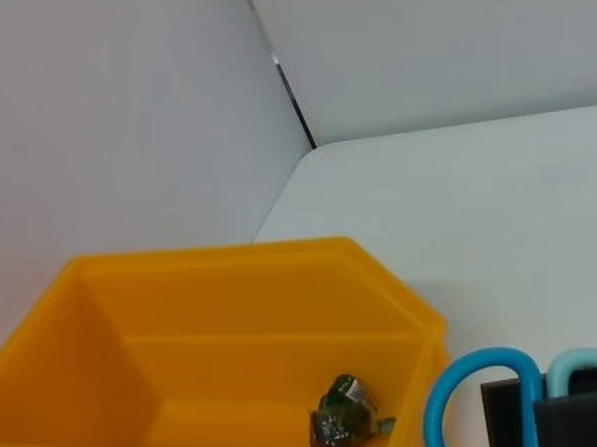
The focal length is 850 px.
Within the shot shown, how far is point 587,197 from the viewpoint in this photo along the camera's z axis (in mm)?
563

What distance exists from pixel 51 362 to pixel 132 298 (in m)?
0.056

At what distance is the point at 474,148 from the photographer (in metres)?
0.661

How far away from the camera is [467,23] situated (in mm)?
654

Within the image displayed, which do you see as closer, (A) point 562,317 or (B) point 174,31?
(A) point 562,317

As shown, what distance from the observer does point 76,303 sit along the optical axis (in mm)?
499

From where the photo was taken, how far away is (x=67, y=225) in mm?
513

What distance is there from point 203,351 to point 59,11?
220mm

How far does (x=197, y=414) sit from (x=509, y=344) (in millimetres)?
200

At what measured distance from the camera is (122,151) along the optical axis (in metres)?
0.561

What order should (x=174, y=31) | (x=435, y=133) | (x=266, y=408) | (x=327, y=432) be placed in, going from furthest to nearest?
(x=435, y=133), (x=174, y=31), (x=266, y=408), (x=327, y=432)

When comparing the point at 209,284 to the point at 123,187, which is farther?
the point at 123,187

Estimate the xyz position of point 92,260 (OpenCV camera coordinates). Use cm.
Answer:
(-11.8, 2.2, 50.1)

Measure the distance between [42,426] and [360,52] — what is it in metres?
0.391

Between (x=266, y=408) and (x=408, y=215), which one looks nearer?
(x=266, y=408)

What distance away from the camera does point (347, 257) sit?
0.418 m

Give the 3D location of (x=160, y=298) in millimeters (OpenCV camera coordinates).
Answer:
(-79, 43, 490)

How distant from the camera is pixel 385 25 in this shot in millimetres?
679

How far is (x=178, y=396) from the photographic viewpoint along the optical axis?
0.547 meters

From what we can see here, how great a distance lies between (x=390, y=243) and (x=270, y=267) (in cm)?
18.4

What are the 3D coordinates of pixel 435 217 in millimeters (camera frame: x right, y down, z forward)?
(99, -5, 611)

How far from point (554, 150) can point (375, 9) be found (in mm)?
179

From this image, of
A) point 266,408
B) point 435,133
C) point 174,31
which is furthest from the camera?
point 435,133
